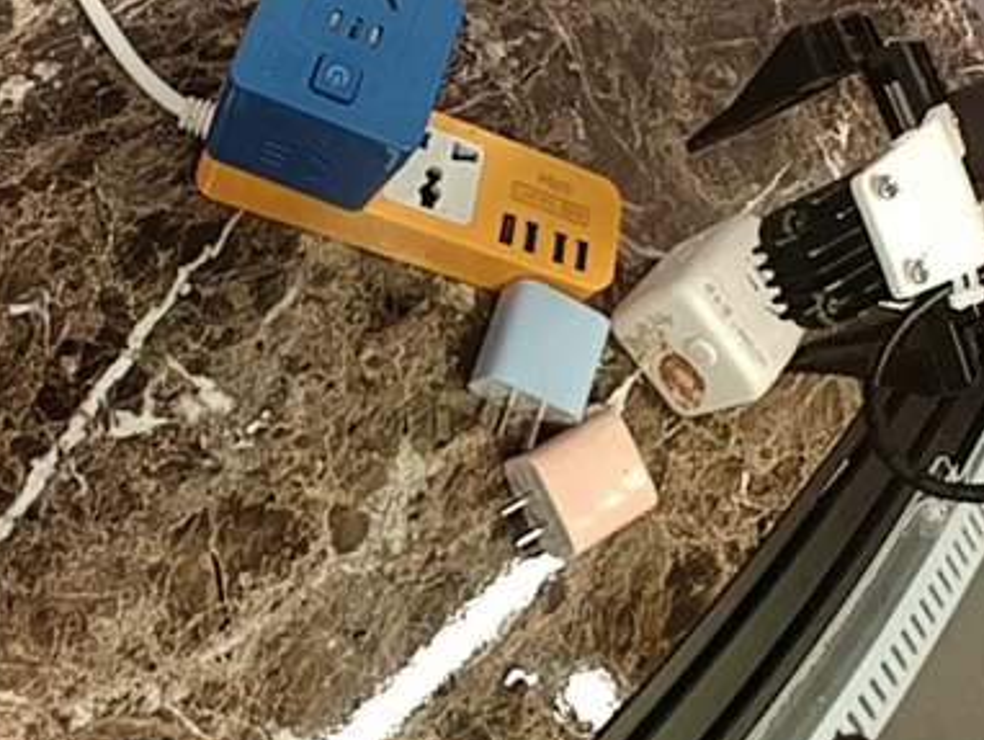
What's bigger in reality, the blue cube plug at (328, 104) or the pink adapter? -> blue cube plug
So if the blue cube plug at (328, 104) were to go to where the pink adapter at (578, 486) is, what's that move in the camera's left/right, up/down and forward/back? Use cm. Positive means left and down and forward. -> [-8, 12, 8]
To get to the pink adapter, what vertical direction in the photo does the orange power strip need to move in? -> down
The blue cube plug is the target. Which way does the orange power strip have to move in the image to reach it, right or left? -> left
